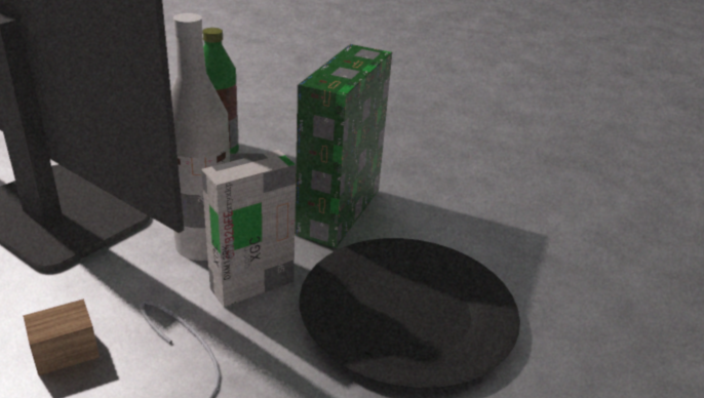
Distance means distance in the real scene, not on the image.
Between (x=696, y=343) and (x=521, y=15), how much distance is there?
1262 millimetres

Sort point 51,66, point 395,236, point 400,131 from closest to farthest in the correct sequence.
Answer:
point 51,66, point 395,236, point 400,131

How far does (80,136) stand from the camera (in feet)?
2.511

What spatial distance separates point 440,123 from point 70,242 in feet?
2.228

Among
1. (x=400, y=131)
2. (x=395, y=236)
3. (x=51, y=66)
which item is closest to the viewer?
(x=51, y=66)

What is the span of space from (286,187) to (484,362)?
11.28 inches

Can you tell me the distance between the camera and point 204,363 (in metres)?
0.694

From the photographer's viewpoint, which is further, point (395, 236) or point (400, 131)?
point (400, 131)

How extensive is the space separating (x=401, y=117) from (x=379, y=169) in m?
0.282

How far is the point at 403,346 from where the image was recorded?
72.9 centimetres

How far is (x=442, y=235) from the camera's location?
3.021 feet

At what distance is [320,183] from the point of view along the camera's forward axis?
2.747ft

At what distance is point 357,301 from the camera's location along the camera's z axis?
787mm

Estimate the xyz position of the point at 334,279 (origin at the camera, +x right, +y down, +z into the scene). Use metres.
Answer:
(-0.022, 0.099, 0.808)

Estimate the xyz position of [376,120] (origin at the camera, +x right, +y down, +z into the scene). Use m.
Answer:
(0.033, -0.107, 0.901)

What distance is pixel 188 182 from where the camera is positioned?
0.777 m

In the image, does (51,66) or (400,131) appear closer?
(51,66)

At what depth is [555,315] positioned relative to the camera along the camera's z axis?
79.4 centimetres

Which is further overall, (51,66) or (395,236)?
(395,236)

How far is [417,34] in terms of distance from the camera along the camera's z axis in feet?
5.406

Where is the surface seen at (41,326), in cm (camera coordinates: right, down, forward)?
(-31.5, 12.9, 66.3)

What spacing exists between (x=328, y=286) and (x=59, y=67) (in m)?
0.396

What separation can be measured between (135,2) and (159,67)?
60 millimetres
